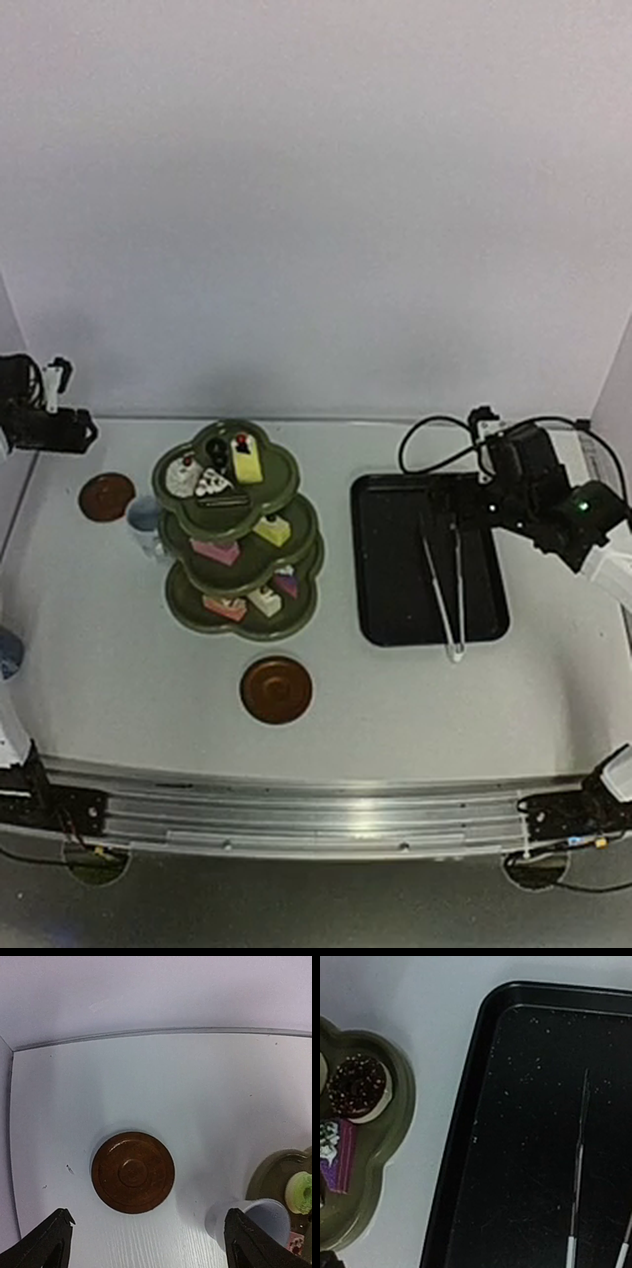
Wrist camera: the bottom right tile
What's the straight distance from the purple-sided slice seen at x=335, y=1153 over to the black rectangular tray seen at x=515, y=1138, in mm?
172
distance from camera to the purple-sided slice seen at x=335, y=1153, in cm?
39.6
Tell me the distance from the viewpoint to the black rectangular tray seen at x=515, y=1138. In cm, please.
39.3
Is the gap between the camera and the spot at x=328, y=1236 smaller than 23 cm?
no
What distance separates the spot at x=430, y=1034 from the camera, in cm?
44.9
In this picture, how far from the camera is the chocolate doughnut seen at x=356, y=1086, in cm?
41.5
